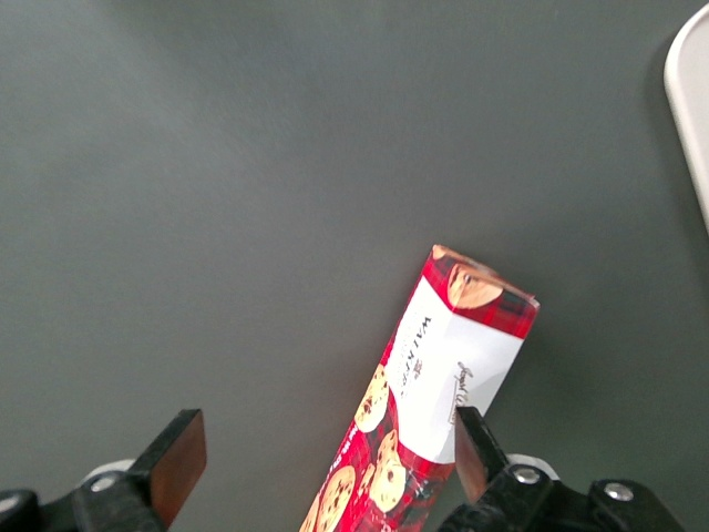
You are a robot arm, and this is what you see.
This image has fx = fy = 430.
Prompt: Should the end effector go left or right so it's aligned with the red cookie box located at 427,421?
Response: That's right.

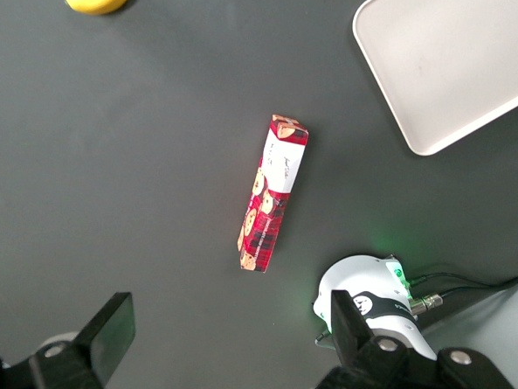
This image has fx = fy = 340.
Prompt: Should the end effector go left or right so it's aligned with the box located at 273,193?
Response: That's right.

